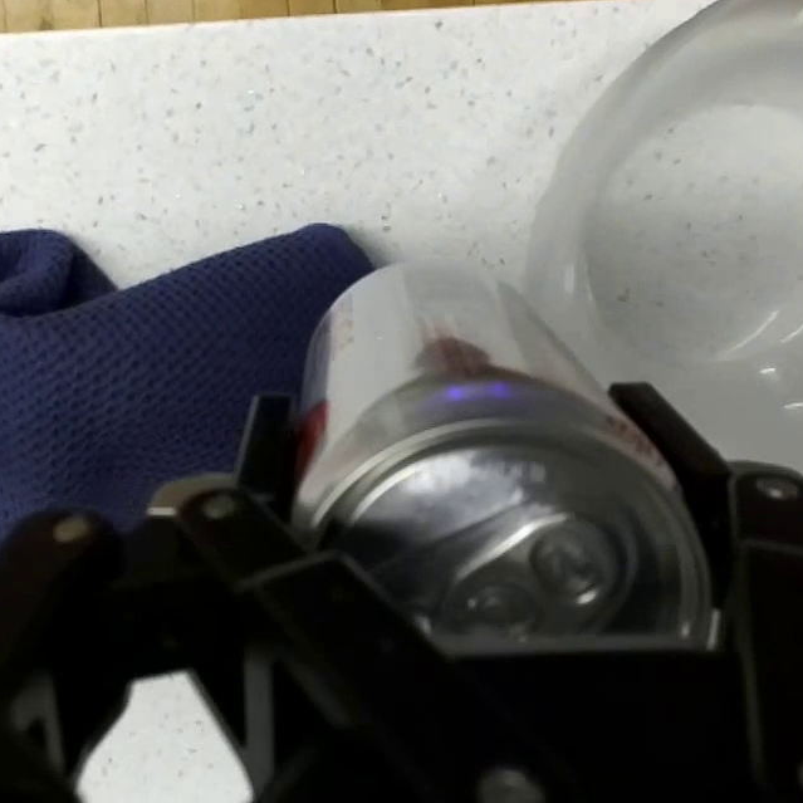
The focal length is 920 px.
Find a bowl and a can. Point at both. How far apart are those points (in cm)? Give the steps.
Bowl: at (725, 239), depth ≈ 36.0 cm
Can: at (512, 500), depth ≈ 12.7 cm
Offset across the image ≈ 15.6 cm
Depth offset = 36.0 - 12.7 = 23.3 cm
Total distance = √(offset across the image² + depth offset²) = √(15.6² + 23.3²) = 28.0 cm
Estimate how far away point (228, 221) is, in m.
0.35
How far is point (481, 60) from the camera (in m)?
0.34
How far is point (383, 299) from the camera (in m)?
0.19
